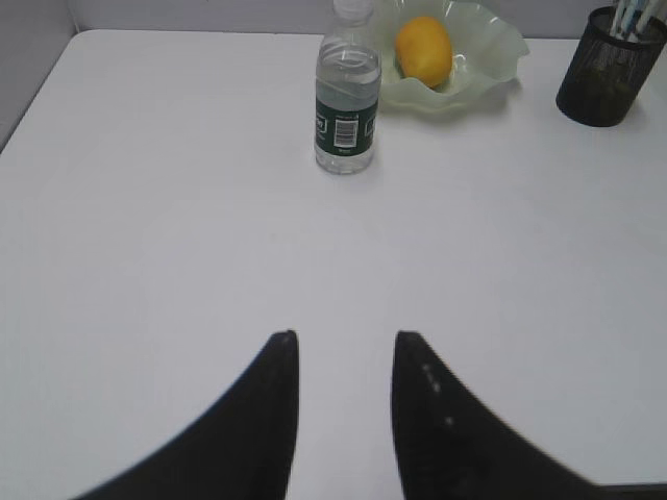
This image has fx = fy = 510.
From the lens, point (294, 115) is about 22.4 in away.
In this image, the depth of the bottle located at (346, 95) is roughly 17.5 in.
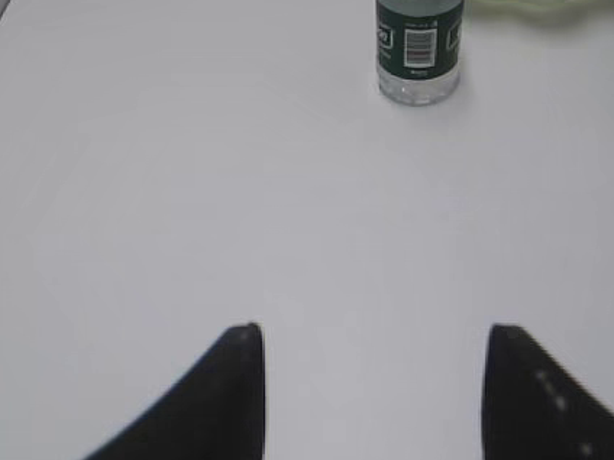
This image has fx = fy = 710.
From the lens, point (301, 110) is about 19.8 in away.
In this image, the depth of the bottle located at (420, 2) is roughly 17.0 in.
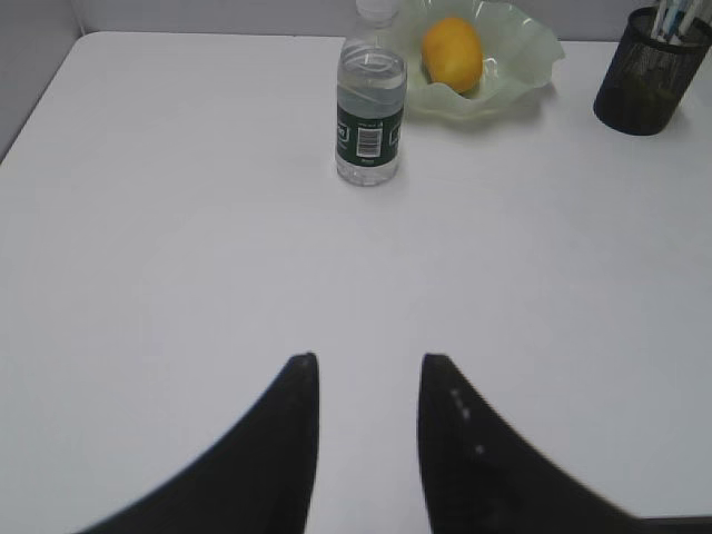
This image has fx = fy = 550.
From the lens, the bottle located at (368, 107) is about 17.6 in away.
In this image, the depth of point (571, 56) is roughly 26.8 in.
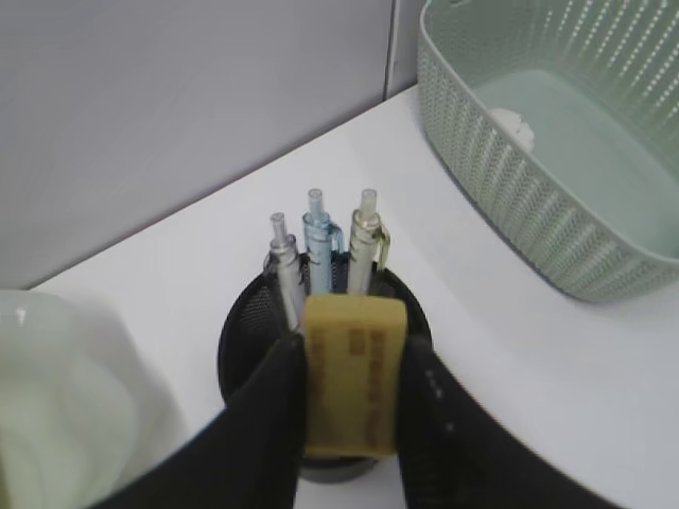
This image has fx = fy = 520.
From the lens, point (117, 81) is about 9.7 in away.
In this image, the depth of the pen holder located at (249, 336) is roughly 8.3 in.
